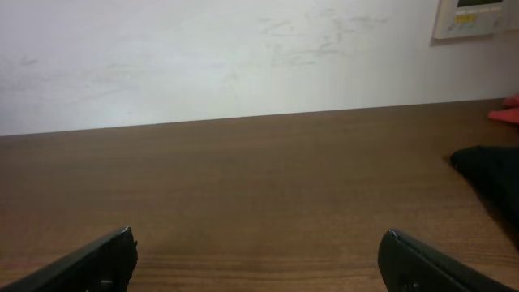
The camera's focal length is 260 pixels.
> Check the distance from my fingertips to the black fabric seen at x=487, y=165.
Options: 0.227 m | 0.702 m | 1.235 m | 0.399 m
0.399 m
